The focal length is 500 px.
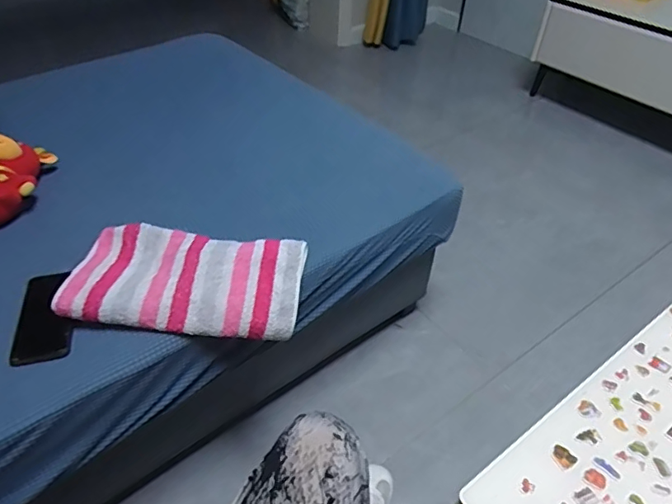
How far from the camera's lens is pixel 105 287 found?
0.710m

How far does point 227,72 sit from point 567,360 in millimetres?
1108

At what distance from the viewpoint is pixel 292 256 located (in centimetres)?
77.7

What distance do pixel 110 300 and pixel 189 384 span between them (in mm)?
178

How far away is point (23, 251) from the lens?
85.5 cm

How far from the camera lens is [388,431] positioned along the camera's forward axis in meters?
1.062

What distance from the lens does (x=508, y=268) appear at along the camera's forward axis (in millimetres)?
1451

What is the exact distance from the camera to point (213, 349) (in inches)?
29.62

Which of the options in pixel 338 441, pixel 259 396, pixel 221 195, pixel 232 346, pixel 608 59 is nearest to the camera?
pixel 338 441

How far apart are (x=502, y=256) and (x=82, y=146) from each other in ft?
3.753

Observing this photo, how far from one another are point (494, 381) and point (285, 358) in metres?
0.510

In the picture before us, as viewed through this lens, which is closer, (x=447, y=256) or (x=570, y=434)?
(x=570, y=434)

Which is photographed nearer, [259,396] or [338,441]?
[338,441]

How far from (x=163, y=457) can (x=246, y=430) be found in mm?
186

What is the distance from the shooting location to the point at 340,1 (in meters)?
2.505

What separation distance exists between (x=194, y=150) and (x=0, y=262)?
0.551 meters

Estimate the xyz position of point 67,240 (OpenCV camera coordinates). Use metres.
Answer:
(-0.522, -0.022, 0.944)

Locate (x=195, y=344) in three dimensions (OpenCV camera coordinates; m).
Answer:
(-0.206, 0.135, 0.720)

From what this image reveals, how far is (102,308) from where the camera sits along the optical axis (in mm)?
683

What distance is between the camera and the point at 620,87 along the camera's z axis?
1909 mm

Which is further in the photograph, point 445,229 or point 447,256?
point 447,256

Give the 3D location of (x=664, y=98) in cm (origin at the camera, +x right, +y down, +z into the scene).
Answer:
(113.9, -53.2, 179.2)

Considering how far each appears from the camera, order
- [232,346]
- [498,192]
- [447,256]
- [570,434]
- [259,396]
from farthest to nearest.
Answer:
1. [498,192]
2. [447,256]
3. [259,396]
4. [232,346]
5. [570,434]
